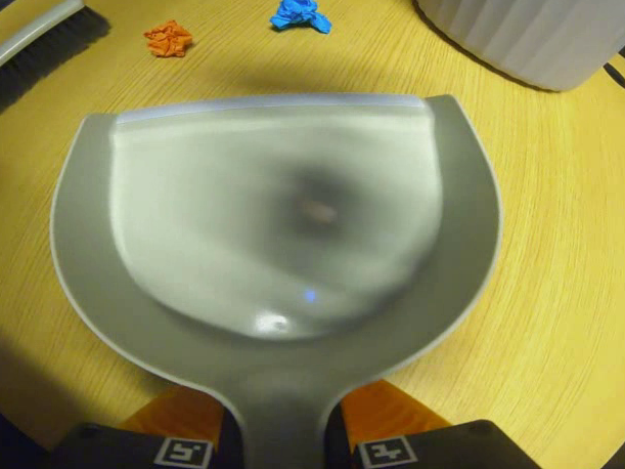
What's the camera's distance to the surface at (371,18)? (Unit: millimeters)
about 211 mm
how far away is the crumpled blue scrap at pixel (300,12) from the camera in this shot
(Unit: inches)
about 7.5 in
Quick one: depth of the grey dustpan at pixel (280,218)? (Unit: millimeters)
about 159 mm
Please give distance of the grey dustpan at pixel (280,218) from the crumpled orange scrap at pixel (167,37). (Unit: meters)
about 0.181 m
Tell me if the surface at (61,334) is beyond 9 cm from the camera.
yes
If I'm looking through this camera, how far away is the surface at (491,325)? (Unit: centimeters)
about 15.4 cm
